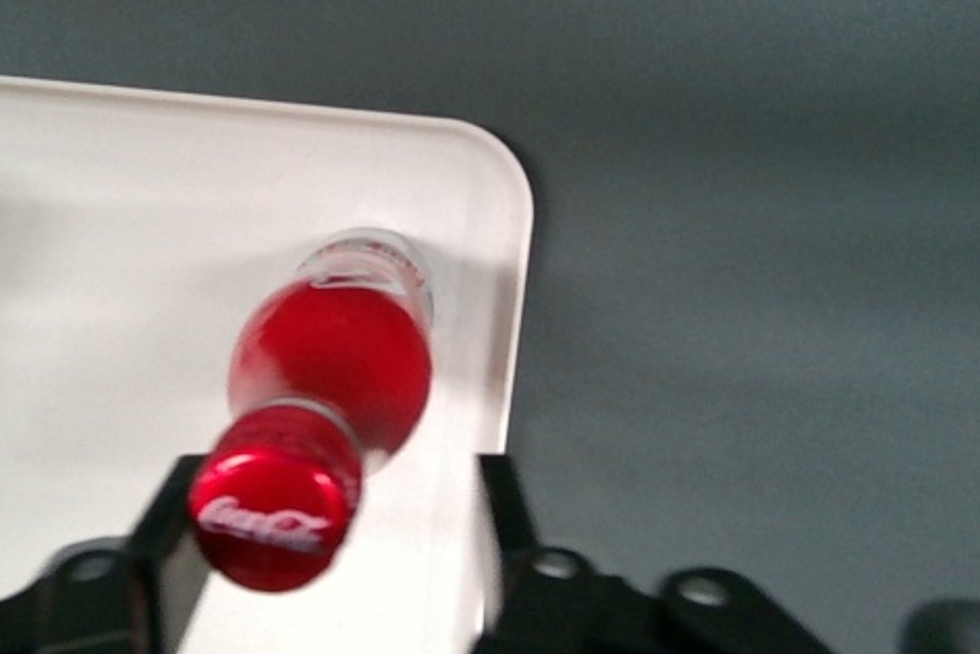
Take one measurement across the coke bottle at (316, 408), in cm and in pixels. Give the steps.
Real span: about 4.2 cm
Endpoints: (232, 356), (391, 454)
Apparent span = sqrt((391 - 232)^2 + (454 - 356)^2) = 187 px
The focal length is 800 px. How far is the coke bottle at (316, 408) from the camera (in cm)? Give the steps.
Distance from the camera = focal length * real span / apparent span = 800 * 4.2 / 187 = 18.0 cm
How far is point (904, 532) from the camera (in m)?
0.315
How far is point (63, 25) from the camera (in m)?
0.313
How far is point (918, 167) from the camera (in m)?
0.304
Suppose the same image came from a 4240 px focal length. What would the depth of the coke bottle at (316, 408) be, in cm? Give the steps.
Distance from the camera = focal length * real span / apparent span = 4240 * 4.2 / 187 = 95.2 cm
